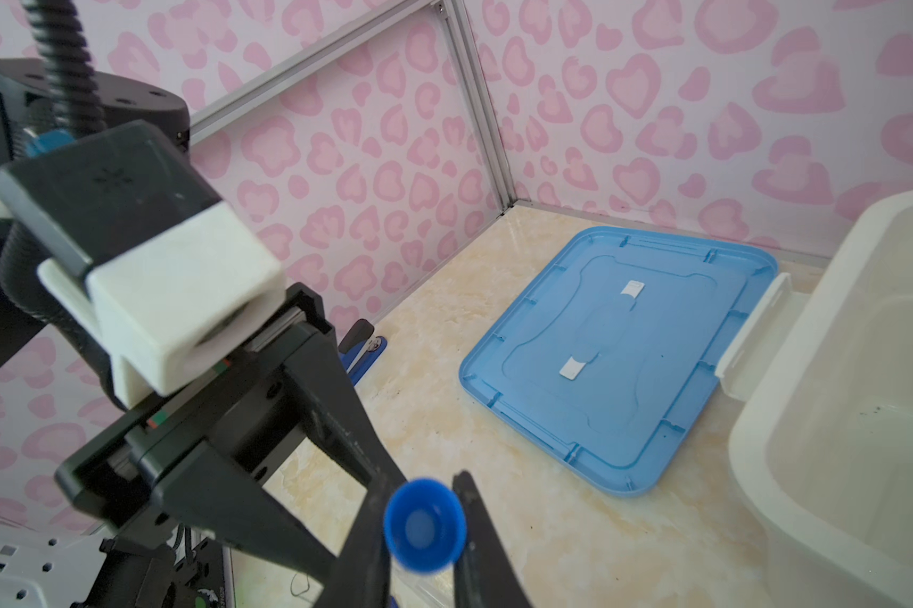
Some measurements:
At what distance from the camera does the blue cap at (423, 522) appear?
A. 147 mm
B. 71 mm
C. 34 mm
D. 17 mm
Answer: B.
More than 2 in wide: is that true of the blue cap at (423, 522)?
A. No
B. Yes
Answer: A.
